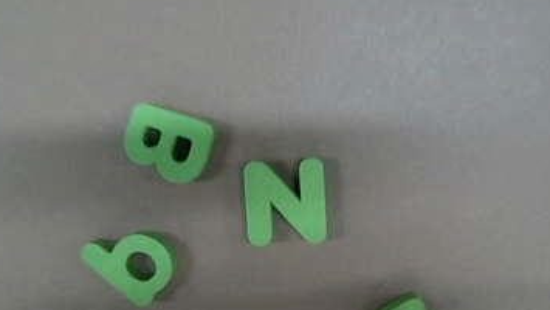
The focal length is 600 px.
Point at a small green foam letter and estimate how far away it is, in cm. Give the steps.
Pixel: (299, 205)
Edge pixels: (245, 204), (323, 200)
Span in the image = √((323 - 245)² + (204 - 200)²) = 78 px
True span ≈ 2.9 cm
Distance = focal length × true span / span in the image = 600 × 2.9 / 78 = 22.3 cm
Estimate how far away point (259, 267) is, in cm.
23.0
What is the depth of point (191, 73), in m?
0.226
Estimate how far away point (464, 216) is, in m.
0.227
